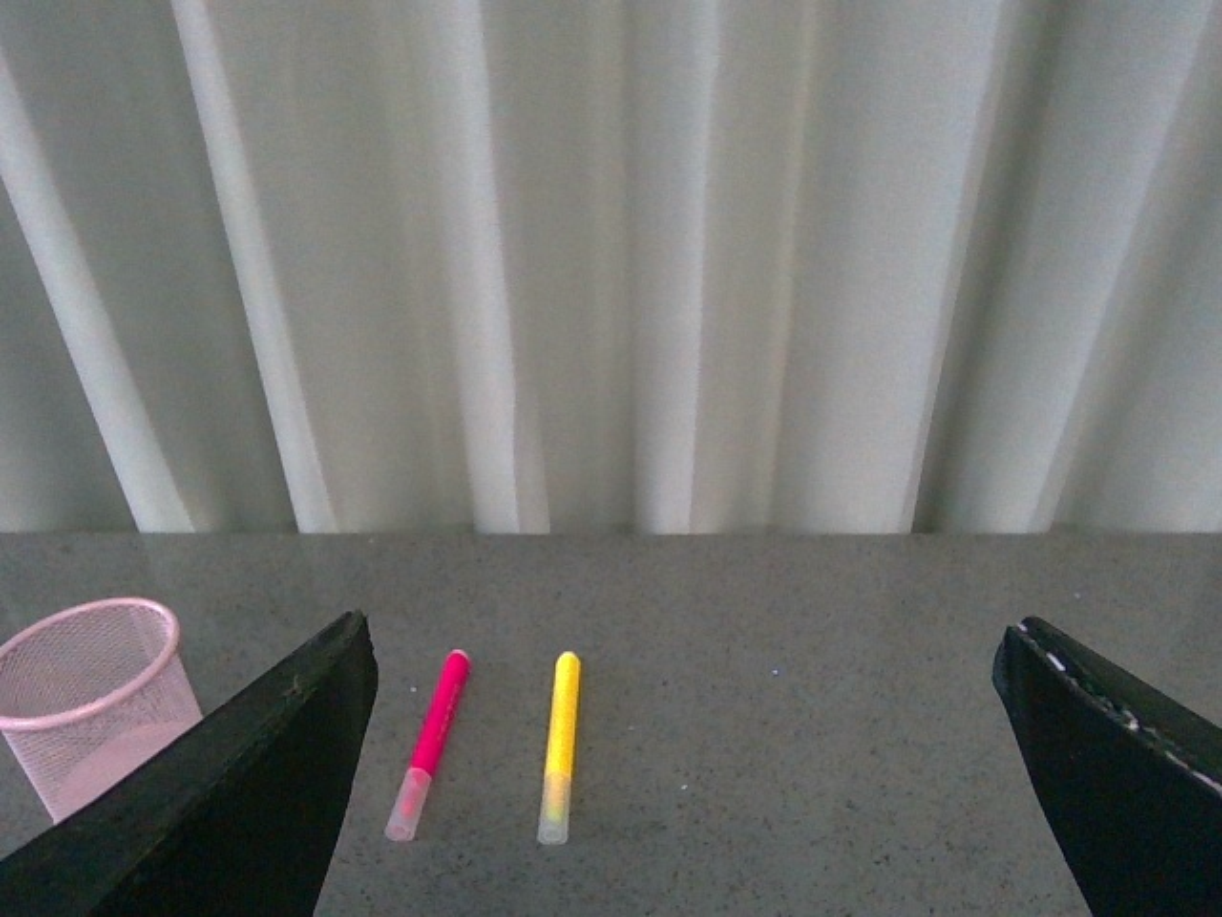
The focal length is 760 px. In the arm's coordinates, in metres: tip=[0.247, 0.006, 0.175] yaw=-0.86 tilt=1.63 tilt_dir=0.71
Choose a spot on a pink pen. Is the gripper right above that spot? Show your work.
Pink pen: at (405, 816)
Going straight down, the gripper lands: below the picture
Gap right in the picture ≈ -0.127 m
Gap up in the picture ≈ 0.195 m
Picture right, in the arm's axes = (cos(yaw), sin(yaw)) = (cos(-0.86), sin(-0.86)) = (0.652, -0.758)
Picture up, in the arm's axes = (-sin(yaw), cos(yaw)) = (0.758, 0.652)
Move = gap right × picture right + gap up × picture up = -0.127 × (0.652, -0.758) + 0.195 × (0.758, 0.652) = (0.065, 0.223) m
Goal = tip + move = (0.247, 0.006) + (0.065, 0.223) = (0.312, 0.229) m
Length of the move = √(0.065² + 0.223²) = 0.232 m
Lined up (within 0.02 m)? 0.232 ≥ 0.02, so no
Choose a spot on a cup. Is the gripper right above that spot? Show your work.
Cup: at (121, 658)
Going straight down, the gripper lands: below the picture
Gap right in the picture ≈ -0.282 m
Gap up in the picture ≈ 0.238 m
Picture right, in the arm's axes = (cos(yaw), sin(yaw)) = (cos(-0.86), sin(-0.86)) = (0.652, -0.758)
Picture up, in the arm's axes = (-sin(yaw), cos(yaw)) = (0.758, 0.652)
Move = gap right × picture right + gap up × picture up = -0.282 × (0.652, -0.758) + 0.238 × (0.758, 0.652) = (-0.003, 0.369) m
Goal = tip + move = (0.247, 0.006) + (-0.003, 0.369) = (0.244, 0.375) m
Length of the move = √((-0.003)² + 0.369²) = 0.369 m
Lined up (within 0.02 m)? 0.369 ≥ 0.02, so no
